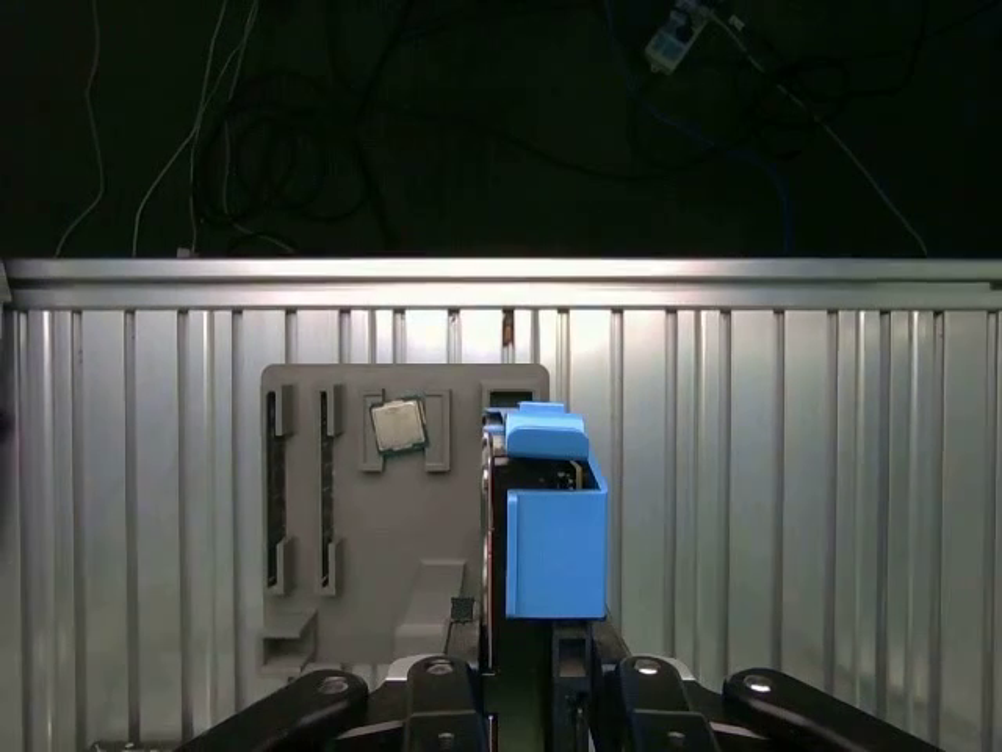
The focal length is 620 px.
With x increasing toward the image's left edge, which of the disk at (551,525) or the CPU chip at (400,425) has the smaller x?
the disk
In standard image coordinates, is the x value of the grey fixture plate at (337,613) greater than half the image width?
no
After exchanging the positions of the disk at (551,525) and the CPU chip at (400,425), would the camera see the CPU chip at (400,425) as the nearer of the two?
yes
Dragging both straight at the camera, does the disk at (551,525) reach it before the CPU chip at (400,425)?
yes
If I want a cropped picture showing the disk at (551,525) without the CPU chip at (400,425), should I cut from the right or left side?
left
